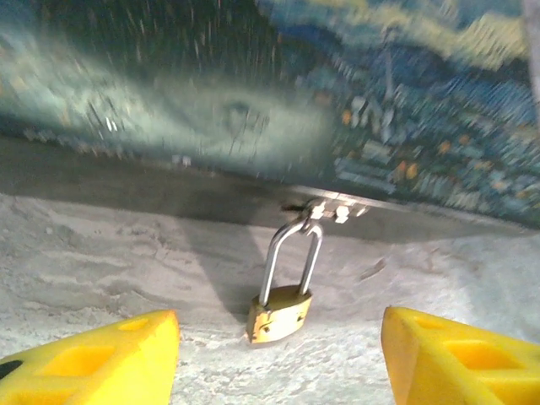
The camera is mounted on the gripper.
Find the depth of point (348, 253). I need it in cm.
20.5 cm.
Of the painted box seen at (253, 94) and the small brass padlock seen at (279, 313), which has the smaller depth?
The painted box.
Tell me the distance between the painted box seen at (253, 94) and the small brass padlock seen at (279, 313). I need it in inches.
3.9 in.
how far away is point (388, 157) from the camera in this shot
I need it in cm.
11.5 cm.
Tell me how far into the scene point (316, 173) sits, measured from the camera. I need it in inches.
4.0 in.
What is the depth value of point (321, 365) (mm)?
183 mm.
